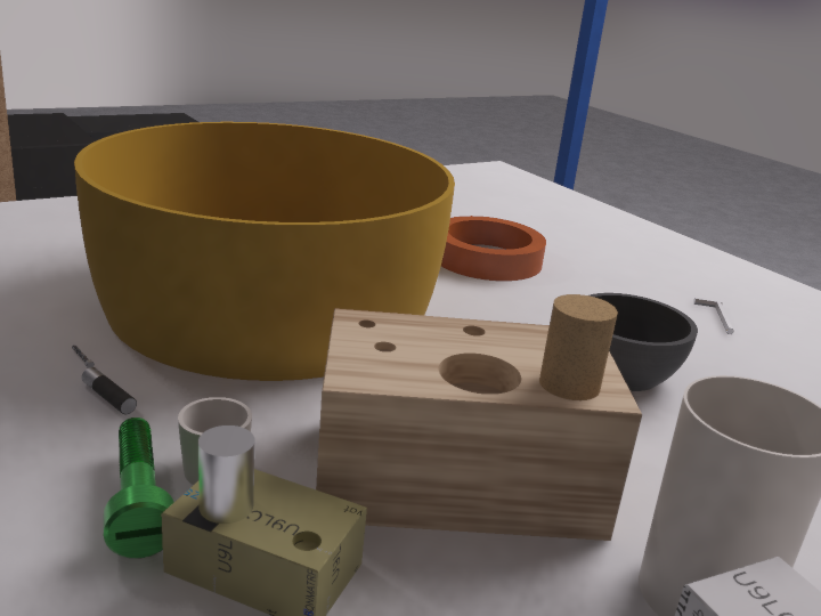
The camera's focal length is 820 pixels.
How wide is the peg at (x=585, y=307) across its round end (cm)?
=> 2.9
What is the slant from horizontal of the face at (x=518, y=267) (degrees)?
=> 90
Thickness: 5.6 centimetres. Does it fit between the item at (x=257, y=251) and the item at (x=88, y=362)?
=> no
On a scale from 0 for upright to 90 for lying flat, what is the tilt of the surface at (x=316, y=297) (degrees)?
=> 4
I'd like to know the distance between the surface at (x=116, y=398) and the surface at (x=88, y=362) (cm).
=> 5.5
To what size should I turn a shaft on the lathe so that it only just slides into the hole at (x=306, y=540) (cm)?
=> 1.2
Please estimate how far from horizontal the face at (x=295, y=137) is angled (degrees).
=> 90
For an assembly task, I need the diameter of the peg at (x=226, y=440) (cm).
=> 2.3
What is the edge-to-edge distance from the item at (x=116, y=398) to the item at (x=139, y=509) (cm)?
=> 3.8
